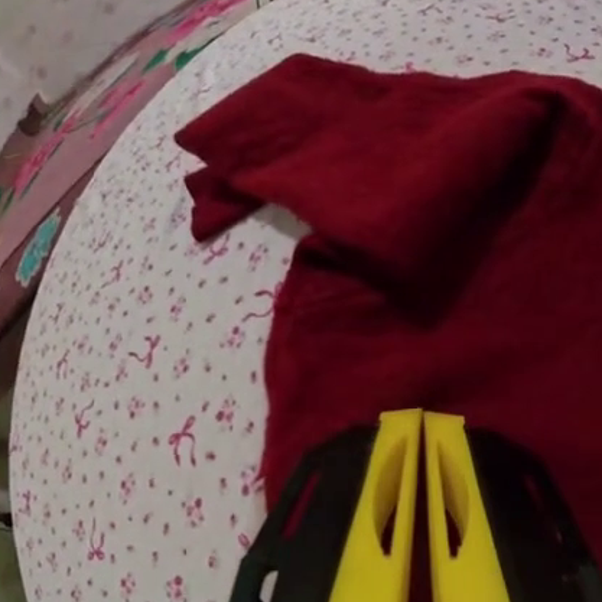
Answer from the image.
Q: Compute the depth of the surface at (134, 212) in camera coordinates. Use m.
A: about 0.460 meters
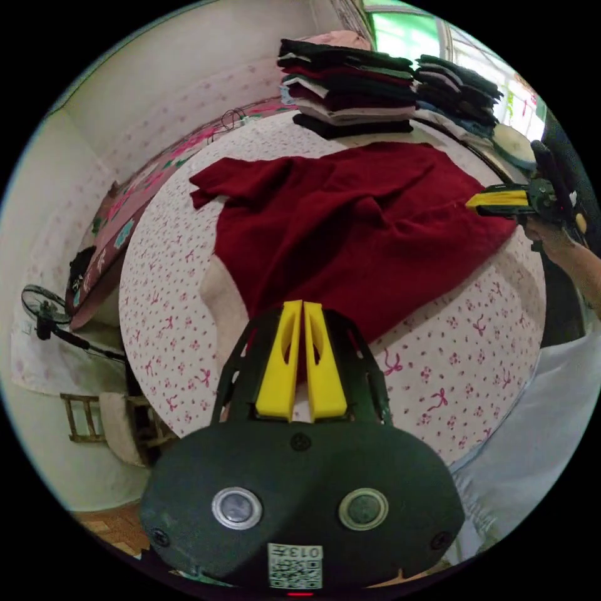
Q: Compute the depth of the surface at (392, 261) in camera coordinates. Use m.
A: about 0.225 meters
